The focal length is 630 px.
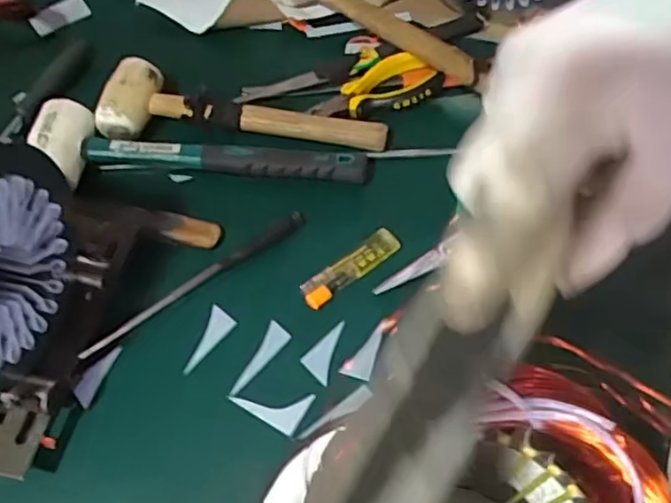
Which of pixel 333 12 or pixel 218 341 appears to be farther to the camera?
pixel 333 12

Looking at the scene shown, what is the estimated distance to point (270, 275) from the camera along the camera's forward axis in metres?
0.507

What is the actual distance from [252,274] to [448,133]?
21.8cm

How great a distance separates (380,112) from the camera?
1.901 feet

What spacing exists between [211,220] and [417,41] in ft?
0.820

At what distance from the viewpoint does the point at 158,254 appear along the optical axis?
20.16 inches

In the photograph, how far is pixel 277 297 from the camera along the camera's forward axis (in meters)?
0.499

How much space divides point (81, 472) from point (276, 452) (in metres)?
0.134

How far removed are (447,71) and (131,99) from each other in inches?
11.11

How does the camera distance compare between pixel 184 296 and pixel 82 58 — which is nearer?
pixel 184 296

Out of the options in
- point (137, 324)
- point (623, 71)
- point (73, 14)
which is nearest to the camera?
point (623, 71)

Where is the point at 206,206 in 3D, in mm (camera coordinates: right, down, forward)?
(-110, -38, 542)

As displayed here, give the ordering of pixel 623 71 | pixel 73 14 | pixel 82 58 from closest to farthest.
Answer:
1. pixel 623 71
2. pixel 82 58
3. pixel 73 14

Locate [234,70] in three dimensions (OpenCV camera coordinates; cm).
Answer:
(-10.8, -19.3, 67.6)

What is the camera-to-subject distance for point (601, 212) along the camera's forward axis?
213 mm

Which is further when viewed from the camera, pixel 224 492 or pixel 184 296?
pixel 184 296

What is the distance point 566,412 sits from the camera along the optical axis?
253mm

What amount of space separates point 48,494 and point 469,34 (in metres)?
0.562

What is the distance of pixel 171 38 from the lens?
2.177 ft

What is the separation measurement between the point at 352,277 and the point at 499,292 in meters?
0.317

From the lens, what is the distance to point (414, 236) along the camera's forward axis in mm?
518

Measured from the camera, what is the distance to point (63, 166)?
528mm

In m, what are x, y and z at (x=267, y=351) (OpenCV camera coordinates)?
(-0.051, 0.075, 0.479)
